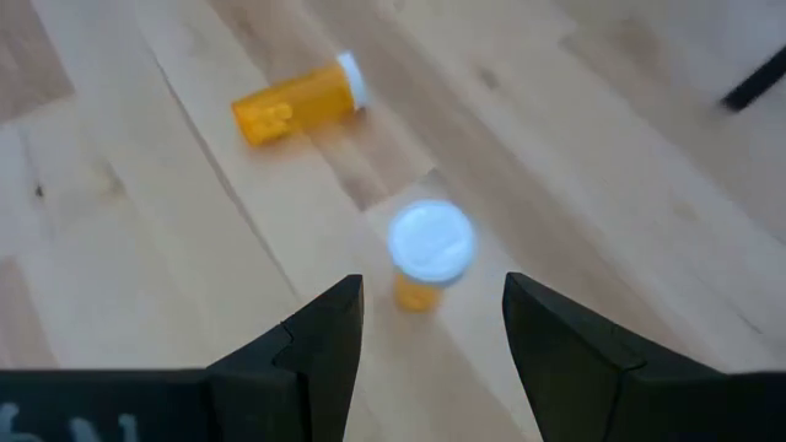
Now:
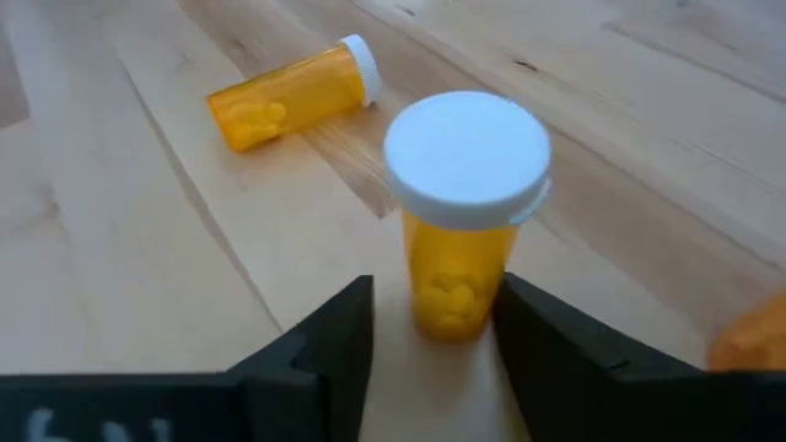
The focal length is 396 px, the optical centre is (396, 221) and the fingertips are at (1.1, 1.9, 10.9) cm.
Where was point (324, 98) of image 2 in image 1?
[323, 107]
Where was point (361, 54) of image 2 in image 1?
[351, 71]
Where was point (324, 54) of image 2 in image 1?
[324, 70]
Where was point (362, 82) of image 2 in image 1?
[352, 94]
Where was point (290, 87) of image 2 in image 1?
[297, 98]
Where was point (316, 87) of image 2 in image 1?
[317, 98]
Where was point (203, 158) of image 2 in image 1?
[227, 145]
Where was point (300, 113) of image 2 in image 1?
[304, 118]
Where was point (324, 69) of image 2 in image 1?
[324, 83]
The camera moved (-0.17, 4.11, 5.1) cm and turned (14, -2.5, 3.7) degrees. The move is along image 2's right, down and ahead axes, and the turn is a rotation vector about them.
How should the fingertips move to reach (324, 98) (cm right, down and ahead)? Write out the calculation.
Match in image 1: (323, 107)
Lens distortion: small
Corrected for the turn = (323, 107) rotated by (-14, 2.5, -3.7) degrees = (339, 211)
Parallax in y = 211 − 98 = 113 px
Pixels from centre = 211 − 221 = -10 px
Depth = (focal length × move down − pixels from centre × move ahead) / parallax = (396 × 4.11 − (-10) × 5.1) / 113 = (1627.56 − (-51)) / 113 = 1678.56 / 113 = 14.9 cm
Right of the camera = (x − centre x) × depth / focal length = (324 − 396) × 14.9 / 396 = -2.7 cm
Down from the camera = (y − centre y) × depth / focal length = (98 − 221) × 14.9 / 396 = -4.6 cm
Offset = (right, down, depth) − fingertips = (-2.7, -4.6, 14.9) − (1.1, 1.9, 10.9) = (-3.8, -6.5, 4.0) cm
Is that point where the fingertips would close? no
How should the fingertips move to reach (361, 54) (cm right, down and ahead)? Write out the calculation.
Match in image 1: (351, 71)
Lens distortion: small
Corrected for the turn = (351, 71) rotated by (-14, 2.5, -3.7) degrees = (365, 177)
Parallax in y = 177 − 54 = 123 px
Pixels from centre = 177 − 221 = -44 px
Depth = (focal length × move down − pixels from centre × move ahead) / parallax = (396 × 4.11 − (-44) × 5.1) / 123 = (1627.56 − (-224.4)) / 123 = 1851.96 / 123 = 15.1 cm
Right of the camera = (x − centre x) × depth / focal length = (361 − 396) × 15.1 / 396 = -1.3 cm
Down from the camera = (y − centre y) × depth / focal length = (54 − 221) × 15.1 / 396 = -6.4 cm
Offset = (right, down, depth) − fingertips = (-1.3, -6.4, 15.1) − (1.1, 1.9, 10.9) = (-2.4, -8.3, 4.2) cm
Is that point where the fingertips would close? no
